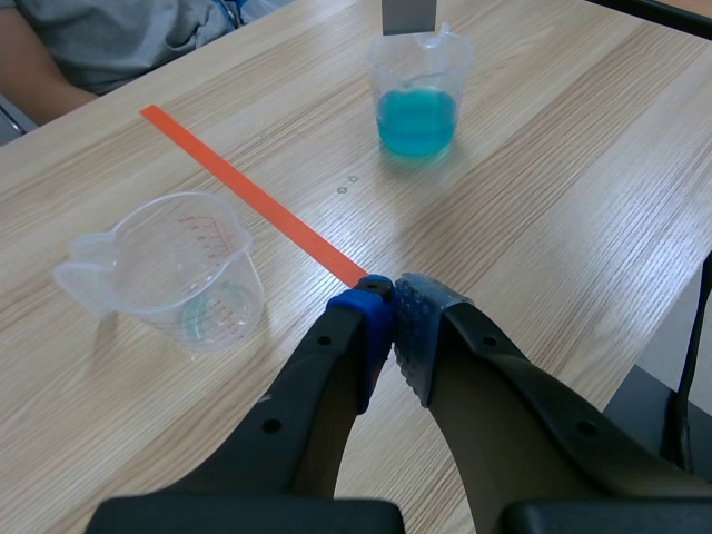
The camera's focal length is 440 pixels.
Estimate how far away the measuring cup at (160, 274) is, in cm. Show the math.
Actual span ≈ 10.5 cm
Endpoints: (130, 214), (198, 350)
Span in pixels = √((198 - 130)² + (350 - 214)²) = 152 px
Distance = focal length × actual span / span in pixels = 440 × 10.5 / 152 = 30.4 cm
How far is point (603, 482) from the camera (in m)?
0.048
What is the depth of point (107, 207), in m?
0.413
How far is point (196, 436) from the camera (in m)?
0.292
